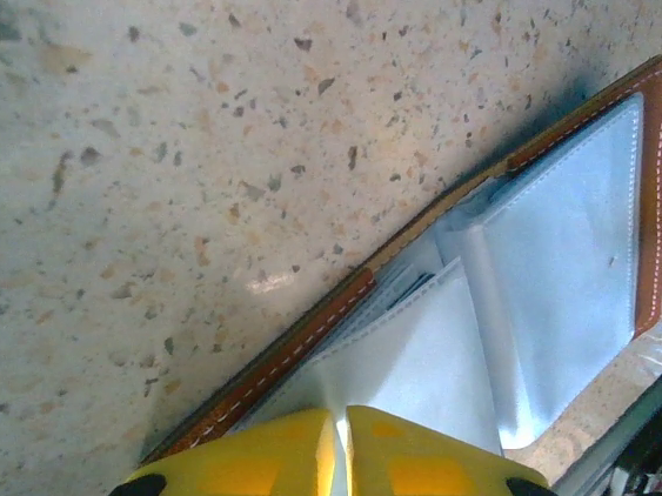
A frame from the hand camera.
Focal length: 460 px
Query: What's the range from the camera to point (295, 49)? Roughly is fine.
Result: Approximately 72 millimetres.
Query: What's the depth to point (601, 55)? Roughly is fine.
Result: Somewhere near 133 millimetres.
Query: What's the depth of point (261, 148) in this frame? Roughly is fine.
Result: I'd estimate 73 millimetres.
Query: What's the depth of point (80, 273) in this frame? Roughly is fine.
Result: Around 61 millimetres.
Query: depth of point (545, 235)
Roughly is fine.
Result: Close to 114 millimetres.
Query: Check whether the distance from the camera to point (379, 218) is below 40 millimetres.
Result: nope
Query: I want to know how far point (561, 447) is from the camera. Roughly is fine.
Result: Looks like 228 millimetres.
